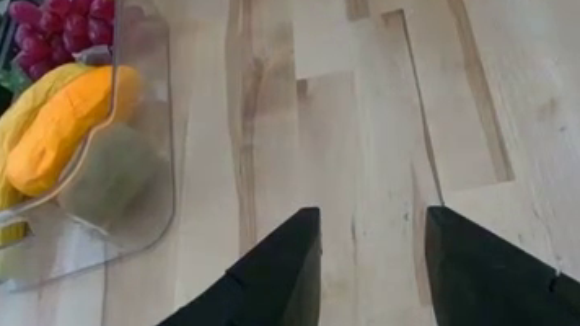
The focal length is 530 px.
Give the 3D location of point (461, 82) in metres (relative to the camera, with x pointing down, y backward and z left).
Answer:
(-0.054, -0.343, -0.115)

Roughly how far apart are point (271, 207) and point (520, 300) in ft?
0.942

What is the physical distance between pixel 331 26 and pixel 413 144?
0.413 ft

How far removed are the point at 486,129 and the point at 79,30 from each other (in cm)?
32.4

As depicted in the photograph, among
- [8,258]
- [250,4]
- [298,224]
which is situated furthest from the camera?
[250,4]

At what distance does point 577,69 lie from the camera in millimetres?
318

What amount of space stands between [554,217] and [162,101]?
29.8cm

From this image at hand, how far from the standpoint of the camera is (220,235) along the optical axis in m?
0.354

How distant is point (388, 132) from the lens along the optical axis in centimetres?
34.5

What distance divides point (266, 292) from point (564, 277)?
0.041 metres

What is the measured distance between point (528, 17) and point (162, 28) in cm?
30.5

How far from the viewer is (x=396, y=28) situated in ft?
1.253

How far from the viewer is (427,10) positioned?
0.380 meters

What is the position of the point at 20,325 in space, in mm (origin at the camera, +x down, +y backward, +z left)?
(110, -376, 182)

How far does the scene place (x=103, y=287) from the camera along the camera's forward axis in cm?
36.7

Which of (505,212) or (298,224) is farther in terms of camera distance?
(505,212)

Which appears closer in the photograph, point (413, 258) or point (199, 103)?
point (413, 258)

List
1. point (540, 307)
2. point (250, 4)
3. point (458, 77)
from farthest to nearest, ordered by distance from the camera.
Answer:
point (250, 4) → point (458, 77) → point (540, 307)

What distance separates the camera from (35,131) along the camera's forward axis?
38.5 cm

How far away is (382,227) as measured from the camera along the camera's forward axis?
1.039 ft

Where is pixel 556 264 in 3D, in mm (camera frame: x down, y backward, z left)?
(54, -273, -142)

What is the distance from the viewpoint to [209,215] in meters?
0.364

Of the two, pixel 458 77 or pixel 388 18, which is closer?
pixel 458 77
